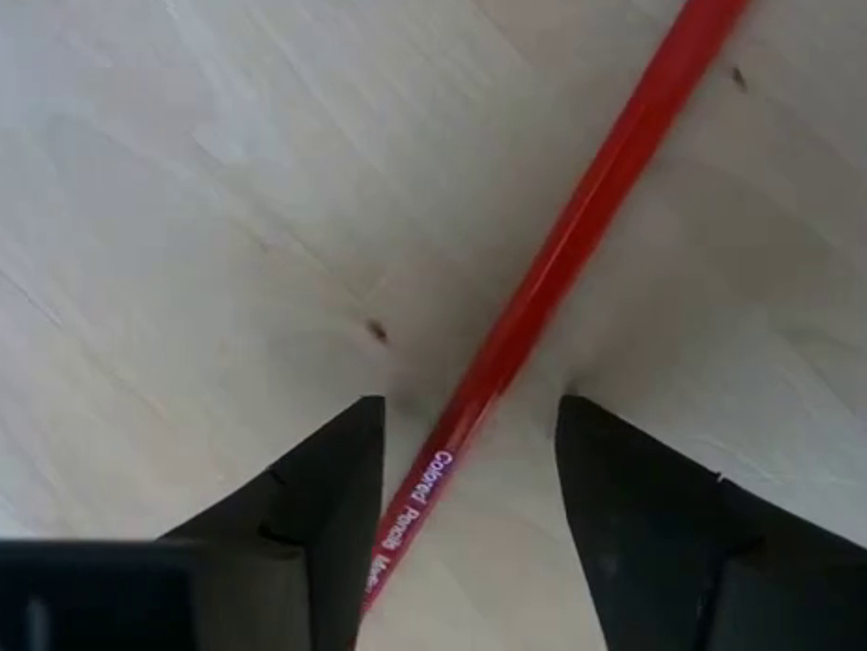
Straight-line distance, gripper fingertips to the red pencil seen at (568, 259)? Round it. About 3 cm
